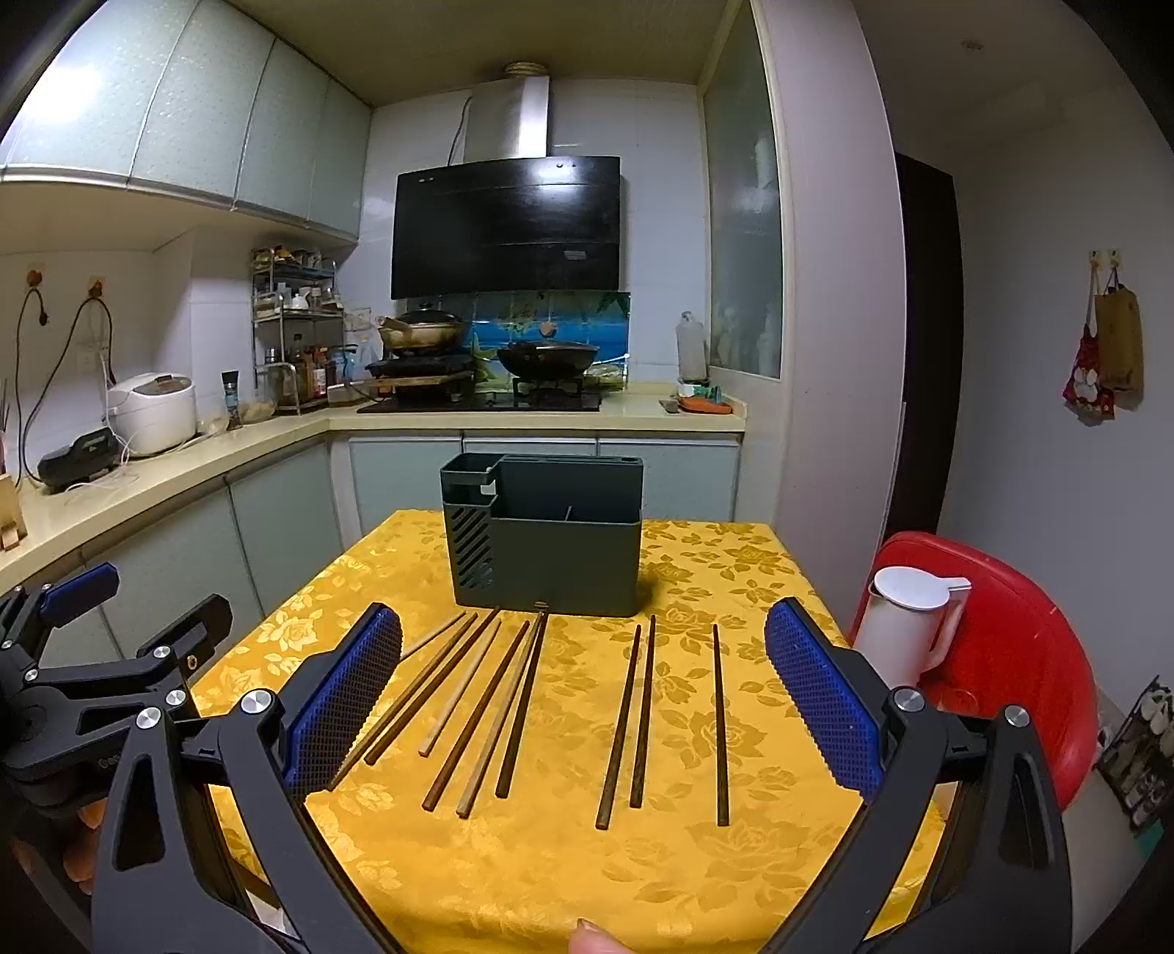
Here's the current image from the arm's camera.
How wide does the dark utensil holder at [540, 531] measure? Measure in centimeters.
20.5 centimeters.
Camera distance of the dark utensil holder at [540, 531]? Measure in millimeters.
456 millimeters.
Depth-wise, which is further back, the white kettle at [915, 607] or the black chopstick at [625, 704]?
The white kettle.
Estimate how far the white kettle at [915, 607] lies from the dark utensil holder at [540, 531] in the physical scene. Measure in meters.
0.522 meters.
